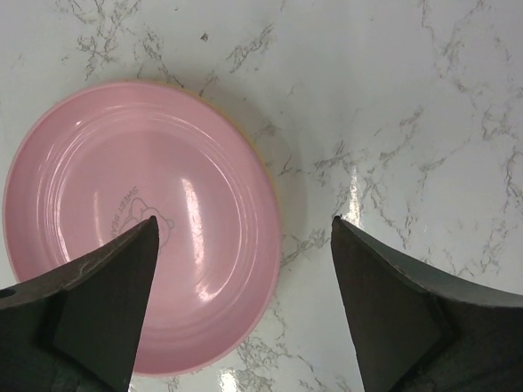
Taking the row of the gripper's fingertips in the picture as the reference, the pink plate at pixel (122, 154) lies above it.
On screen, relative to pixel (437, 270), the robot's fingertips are higher.
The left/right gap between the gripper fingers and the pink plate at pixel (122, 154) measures 8.9 cm to the left.
